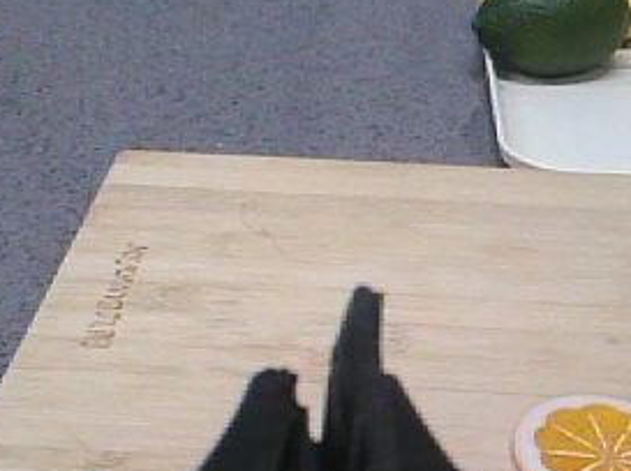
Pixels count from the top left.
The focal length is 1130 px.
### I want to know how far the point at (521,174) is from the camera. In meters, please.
0.511

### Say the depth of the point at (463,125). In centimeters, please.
59.6

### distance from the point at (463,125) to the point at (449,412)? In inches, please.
10.2

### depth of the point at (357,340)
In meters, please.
0.127

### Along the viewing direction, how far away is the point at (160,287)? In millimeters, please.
425

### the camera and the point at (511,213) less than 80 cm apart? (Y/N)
Y.

